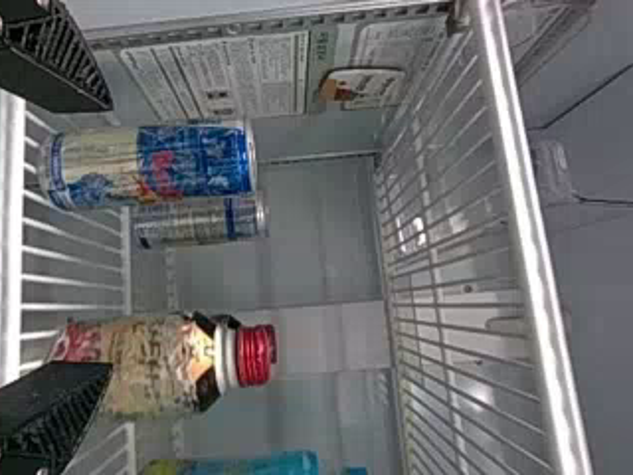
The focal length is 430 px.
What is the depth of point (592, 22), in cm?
31.9
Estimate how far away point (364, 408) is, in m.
0.54
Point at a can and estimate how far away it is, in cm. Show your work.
Location: (115, 167)
Edge pixels: (38, 173), (255, 156)
Span in pixels = √((255 − 38)² + (173 − 156)²) = 218 px
True span ≈ 13.5 cm
Depth = focal length × true span ÷ span in pixels = 430 × 13.5 ÷ 218 = 26.6 cm
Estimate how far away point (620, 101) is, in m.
0.40
